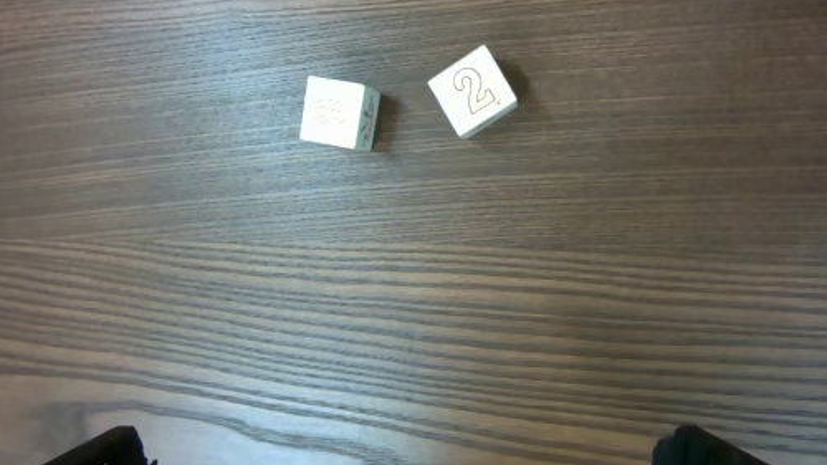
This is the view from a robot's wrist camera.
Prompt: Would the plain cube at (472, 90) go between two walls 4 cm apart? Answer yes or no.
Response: Yes

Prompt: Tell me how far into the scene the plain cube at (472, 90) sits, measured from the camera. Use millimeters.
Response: Approximately 240 mm

